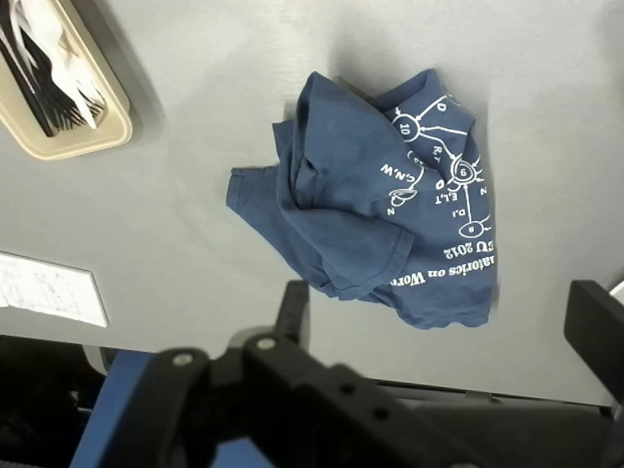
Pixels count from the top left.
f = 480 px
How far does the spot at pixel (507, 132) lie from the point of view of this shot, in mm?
455 mm
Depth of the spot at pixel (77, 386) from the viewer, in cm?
198.7 cm
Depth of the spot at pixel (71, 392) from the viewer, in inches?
78.2 in
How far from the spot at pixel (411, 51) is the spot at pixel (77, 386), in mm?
2024 mm
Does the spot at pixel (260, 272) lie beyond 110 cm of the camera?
No
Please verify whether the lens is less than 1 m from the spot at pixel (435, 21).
Yes
